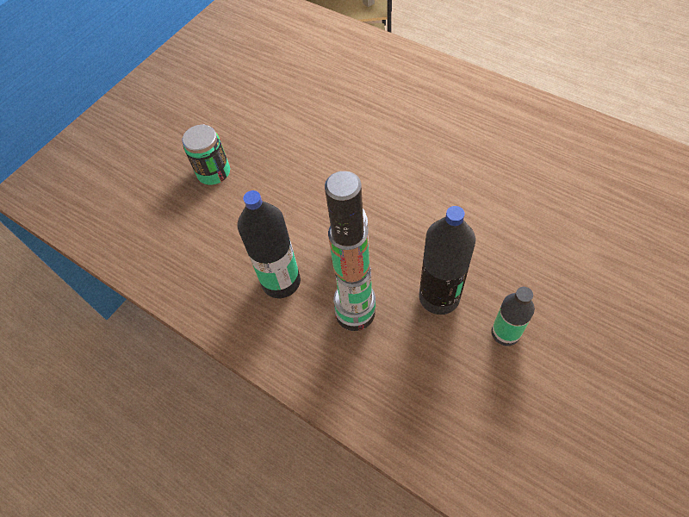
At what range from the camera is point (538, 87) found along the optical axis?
249.7 cm

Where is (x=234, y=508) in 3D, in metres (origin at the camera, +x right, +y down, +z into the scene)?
(-0.336, 0.765, 1.695)

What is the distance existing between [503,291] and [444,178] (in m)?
0.324

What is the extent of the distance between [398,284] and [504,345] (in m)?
0.253

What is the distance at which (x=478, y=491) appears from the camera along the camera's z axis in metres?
0.993

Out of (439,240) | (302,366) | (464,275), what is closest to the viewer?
(439,240)

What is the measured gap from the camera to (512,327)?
1046mm

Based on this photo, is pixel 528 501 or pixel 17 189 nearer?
pixel 528 501

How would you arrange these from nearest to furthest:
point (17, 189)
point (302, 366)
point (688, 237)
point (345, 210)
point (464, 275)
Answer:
point (345, 210), point (464, 275), point (302, 366), point (688, 237), point (17, 189)

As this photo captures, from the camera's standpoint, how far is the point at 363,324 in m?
1.140

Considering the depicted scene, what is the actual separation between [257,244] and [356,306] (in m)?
0.225

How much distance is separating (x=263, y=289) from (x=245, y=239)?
0.214 meters

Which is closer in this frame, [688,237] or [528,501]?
[528,501]

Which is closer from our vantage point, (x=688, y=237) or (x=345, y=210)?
(x=345, y=210)

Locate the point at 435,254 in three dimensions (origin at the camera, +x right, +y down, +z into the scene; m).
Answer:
(0.160, -0.007, 0.977)

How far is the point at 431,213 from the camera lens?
51.16 inches

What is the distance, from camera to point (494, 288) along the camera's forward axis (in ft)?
3.912

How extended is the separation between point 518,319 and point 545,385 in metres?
0.168

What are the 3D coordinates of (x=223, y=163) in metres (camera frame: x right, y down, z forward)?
(-0.294, -0.231, 1.347)

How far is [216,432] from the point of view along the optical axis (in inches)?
71.48

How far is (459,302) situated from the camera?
1.173m

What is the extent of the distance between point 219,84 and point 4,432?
53.73 inches

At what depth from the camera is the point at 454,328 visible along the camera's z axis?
1152mm
